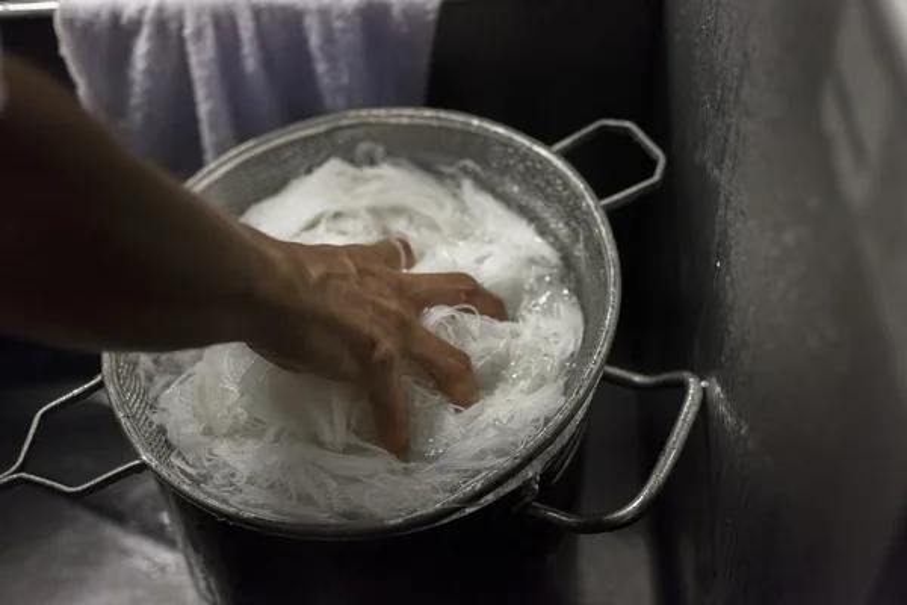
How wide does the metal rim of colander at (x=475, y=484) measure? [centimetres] 32.0 cm
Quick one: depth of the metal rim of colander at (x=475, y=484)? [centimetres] 92.9 cm
